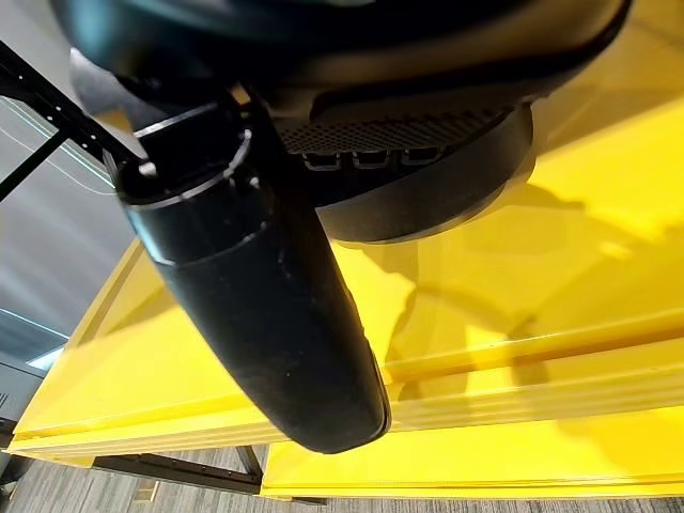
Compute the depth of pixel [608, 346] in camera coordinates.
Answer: 4.4 in or so.
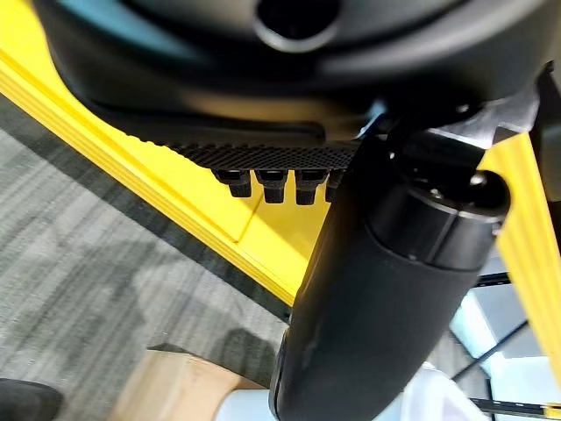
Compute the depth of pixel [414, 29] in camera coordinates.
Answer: 1.7 in or so.
